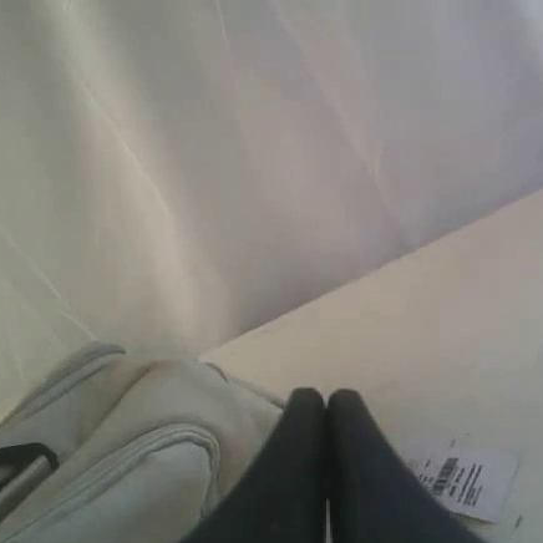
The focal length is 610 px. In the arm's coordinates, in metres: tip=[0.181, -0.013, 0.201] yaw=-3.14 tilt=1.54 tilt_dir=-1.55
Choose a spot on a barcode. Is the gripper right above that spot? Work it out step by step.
Barcode: pixel (443, 473)
Where the gripper would land: below the picture
Gap right in the picture: about -0.024 m
Gap up in the picture: about 0.225 m
Picture right, in the arm's axes = (cos(yaw), sin(yaw)) = (cos(-3.14), sin(-3.14)) = (-1.000, -0.002)
Picture up, in the arm's axes = (-sin(yaw), cos(yaw)) = (0.002, -1.000)
Move = gap right * picture right + gap up * picture up = -0.024 * (-1.000, -0.002) + 0.225 * (0.002, -1.000) = (0.024, -0.225) m
Goal = tip + move = (0.181, -0.013) + (0.024, -0.225) = (0.205, -0.238) m
Distance to move = sqrt(0.024^2 + (-0.225)^2) = 0.226 m
Lined up (within 0.02 m)? 0.226 >= 0.02, so no
